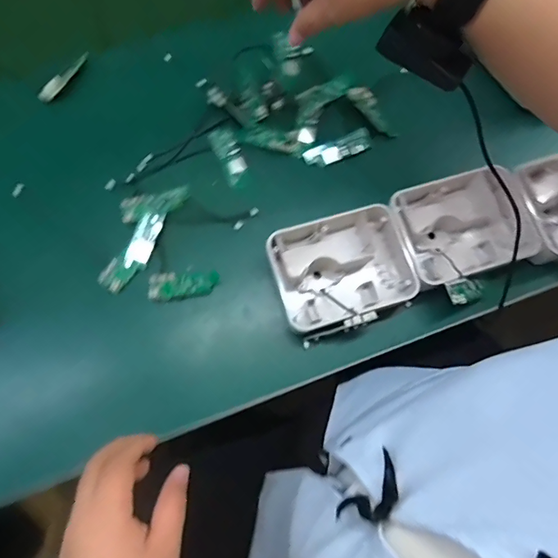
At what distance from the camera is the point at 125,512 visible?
30.0 centimetres

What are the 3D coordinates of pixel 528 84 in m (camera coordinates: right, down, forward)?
(0.188, -0.147, 0.328)

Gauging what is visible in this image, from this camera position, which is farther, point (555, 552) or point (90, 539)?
point (90, 539)

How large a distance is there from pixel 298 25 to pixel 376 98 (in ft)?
0.51

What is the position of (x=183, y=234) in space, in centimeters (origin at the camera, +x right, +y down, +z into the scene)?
(-9.9, -4.7, 44.8)

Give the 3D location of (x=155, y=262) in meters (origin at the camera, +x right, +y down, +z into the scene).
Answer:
(-0.125, -0.017, 0.437)

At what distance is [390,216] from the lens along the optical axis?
0.42 m

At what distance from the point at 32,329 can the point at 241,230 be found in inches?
10.10

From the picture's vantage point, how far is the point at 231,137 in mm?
474

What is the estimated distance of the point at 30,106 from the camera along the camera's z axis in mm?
490

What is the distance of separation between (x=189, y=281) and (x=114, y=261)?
0.260 ft

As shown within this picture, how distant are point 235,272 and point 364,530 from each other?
0.890 feet

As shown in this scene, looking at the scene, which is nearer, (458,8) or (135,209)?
(458,8)

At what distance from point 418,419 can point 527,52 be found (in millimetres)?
270

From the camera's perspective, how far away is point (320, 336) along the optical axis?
41.4 centimetres

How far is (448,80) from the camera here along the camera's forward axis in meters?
0.34

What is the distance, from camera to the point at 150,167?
46.4 centimetres

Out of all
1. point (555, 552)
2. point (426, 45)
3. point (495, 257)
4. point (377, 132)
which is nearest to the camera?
point (555, 552)

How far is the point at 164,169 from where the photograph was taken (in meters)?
0.47

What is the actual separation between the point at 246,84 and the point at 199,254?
0.21 metres

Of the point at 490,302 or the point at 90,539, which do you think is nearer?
the point at 90,539

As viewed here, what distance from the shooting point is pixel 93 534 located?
29.0cm

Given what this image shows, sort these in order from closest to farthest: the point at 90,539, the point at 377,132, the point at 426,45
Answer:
the point at 90,539, the point at 426,45, the point at 377,132
